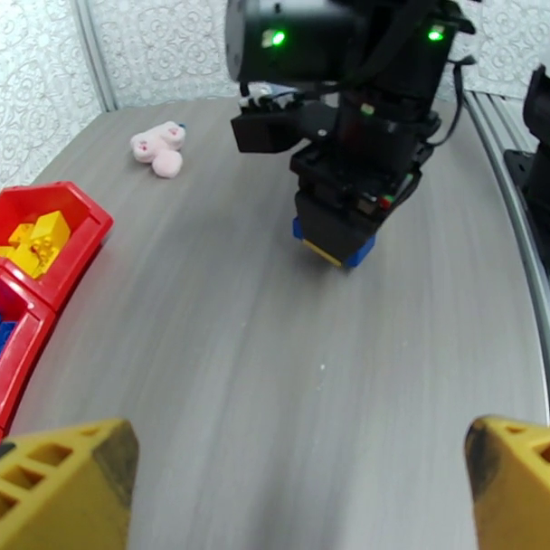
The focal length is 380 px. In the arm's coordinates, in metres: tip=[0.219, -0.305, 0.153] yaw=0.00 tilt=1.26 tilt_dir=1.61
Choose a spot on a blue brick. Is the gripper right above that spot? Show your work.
Blue brick: at (0, 335)
Spot straight below the gripper: (322, 508)
Offset right in the image ≈ -0.299 m
Offset up in the image ≈ 0.113 m
Image right, in the arm's axes = (cos(yaw), sin(yaw)) = (cos(0.00), sin(0.00)) = (1.000, 0.000)
Image up, in the arm's axes = (-sin(yaw), cos(yaw)) = (0.000, 1.000)
Move = offset right × image right + offset up × image up = -0.299 × (1.000, 0.000) + 0.113 × (0.000, 1.000) = (-0.299, 0.113) m
New position = tip + move = (0.219, -0.305) + (-0.299, 0.113) = (-0.080, -0.192) m
Distance to move = √((-0.299)² + 0.113²) = 0.320 m
Lined up (within 0.02 m)? 0.320 ≥ 0.02, so no
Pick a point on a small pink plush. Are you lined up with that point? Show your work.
Small pink plush: at (156, 147)
Spot straight below the gripper: (322, 508)
Offset right in the image ≈ -0.187 m
Offset up in the image ≈ 0.389 m
Image right, in the arm's axes = (cos(yaw), sin(yaw)) = (cos(0.00), sin(0.00)) = (1.000, 0.000)
Image up, in the arm's axes = (-sin(yaw), cos(yaw)) = (0.000, 1.000)
Move = offset right × image right + offset up × image up = -0.187 × (1.000, 0.000) + 0.389 × (0.000, 1.000) = (-0.187, 0.389) m
New position = tip + move = (0.219, -0.305) + (-0.187, 0.389) = (0.032, 0.084) m
Distance to move = √((-0.187)² + 0.389²) = 0.432 m
Lined up (within 0.02 m)? 0.432 ≥ 0.02, so no
